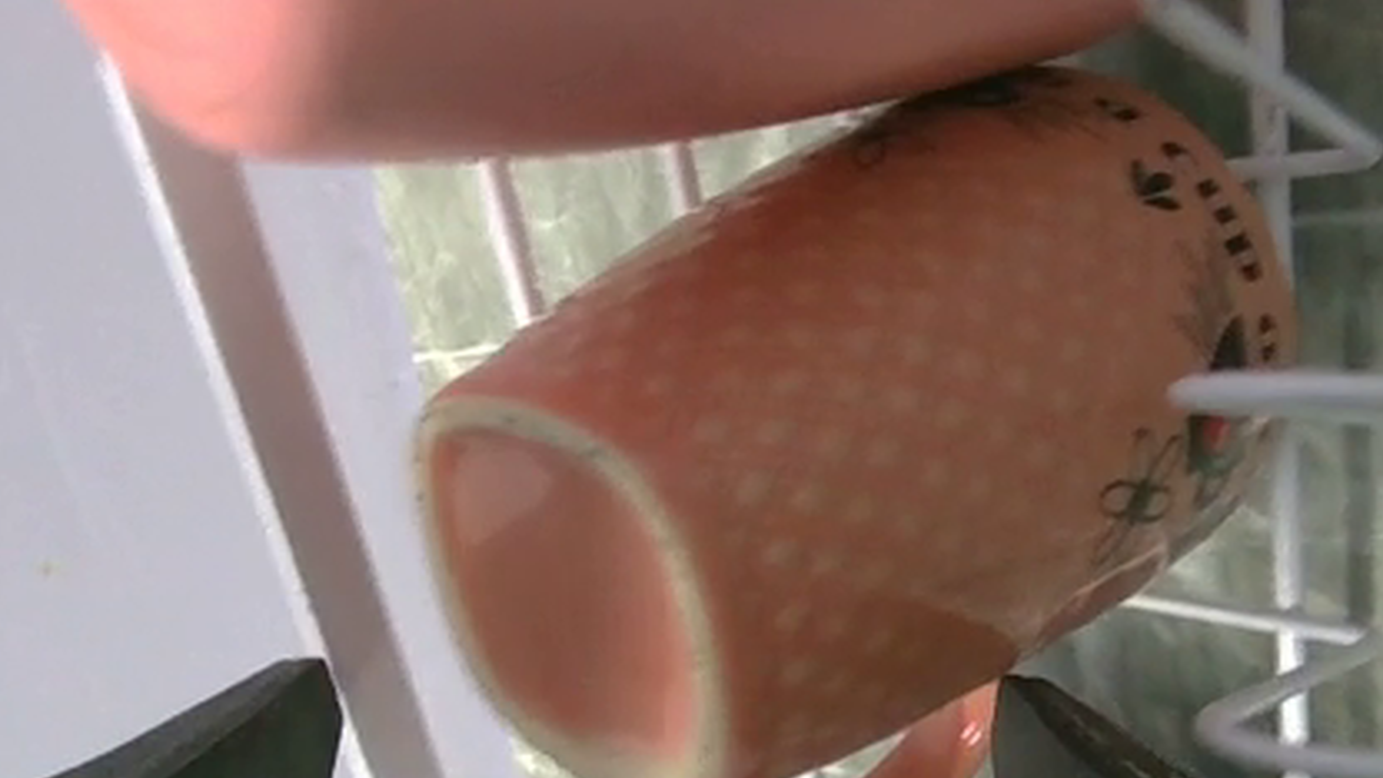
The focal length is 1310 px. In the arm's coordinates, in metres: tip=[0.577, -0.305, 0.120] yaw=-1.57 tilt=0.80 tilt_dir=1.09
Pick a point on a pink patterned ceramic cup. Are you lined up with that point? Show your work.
Pink patterned ceramic cup: at (846, 443)
Where the gripper would land, going straight down: (661, 704)
Gap right in the picture ≈ 0.023 m
Gap up in the picture ≈ 0.040 m
Picture right, in the arm's axes = (cos(yaw), sin(yaw)) = (cos(-1.57), sin(-1.57)) = (0.001, -1.000)
Picture up, in the arm's axes = (-sin(yaw), cos(yaw)) = (1.000, 0.001)
Move = gap right × picture right + gap up × picture up = 0.023 × (0.001, -1.000) + 0.040 × (1.000, 0.001) = (0.040, -0.023) m
Goal = tip + move = (0.577, -0.305) + (0.040, -0.023) = (0.617, -0.328) m
Length of the move = √(0.040² + (-0.023)²) = 0.046 m
Lined up (within 0.02 m)? 0.046 ≥ 0.02, so no
